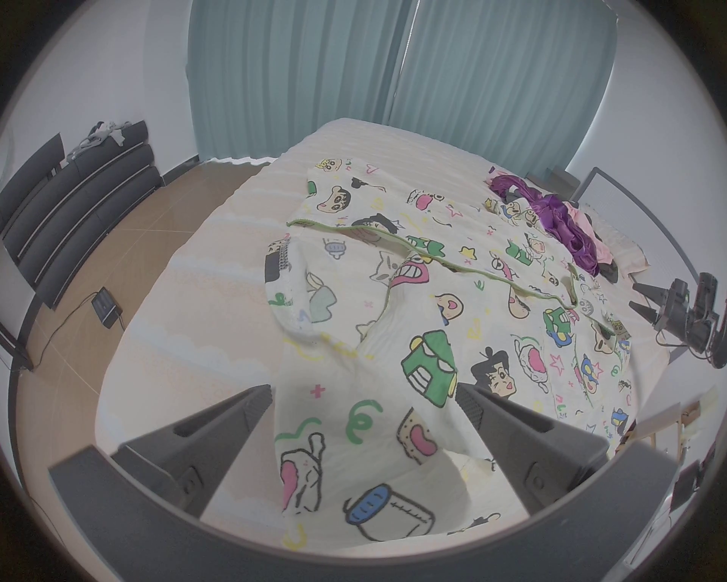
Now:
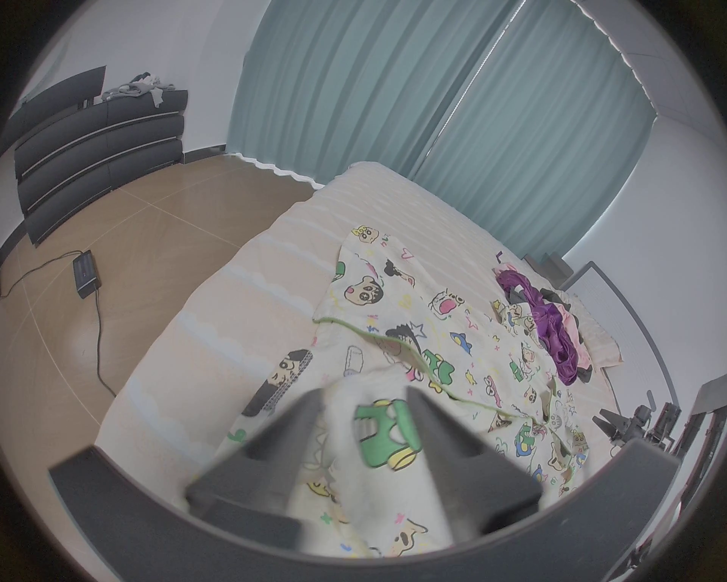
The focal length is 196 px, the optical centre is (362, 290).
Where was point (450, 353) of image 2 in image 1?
[436, 234]
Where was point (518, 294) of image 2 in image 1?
[514, 194]
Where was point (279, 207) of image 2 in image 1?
hidden
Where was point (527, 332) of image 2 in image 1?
[530, 224]
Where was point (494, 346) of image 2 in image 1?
[487, 231]
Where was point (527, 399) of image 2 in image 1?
[547, 280]
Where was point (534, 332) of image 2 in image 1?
[538, 224]
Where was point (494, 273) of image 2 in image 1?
[486, 183]
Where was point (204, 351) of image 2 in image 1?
[186, 274]
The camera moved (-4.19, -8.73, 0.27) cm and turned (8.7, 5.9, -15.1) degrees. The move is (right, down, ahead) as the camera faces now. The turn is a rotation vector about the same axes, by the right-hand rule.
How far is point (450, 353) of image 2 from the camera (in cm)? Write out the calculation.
Match in image 1: (436, 234)
Lens distortion: too large to triangulate
Estimated depth ≈ 22.4 cm
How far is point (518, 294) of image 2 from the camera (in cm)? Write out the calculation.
Match in image 1: (514, 194)
Lens distortion: too large to triangulate
Estimated depth ≈ 44.5 cm
